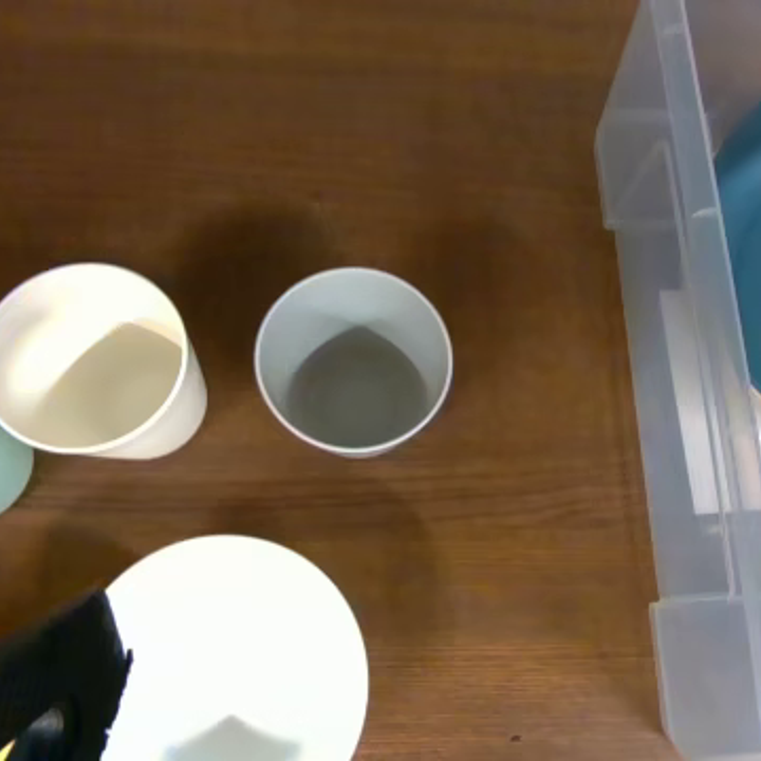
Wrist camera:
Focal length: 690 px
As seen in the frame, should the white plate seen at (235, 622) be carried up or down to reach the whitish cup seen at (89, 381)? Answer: up
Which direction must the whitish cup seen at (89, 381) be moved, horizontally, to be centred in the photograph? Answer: right
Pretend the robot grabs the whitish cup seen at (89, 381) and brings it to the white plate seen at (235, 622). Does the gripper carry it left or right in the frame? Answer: right
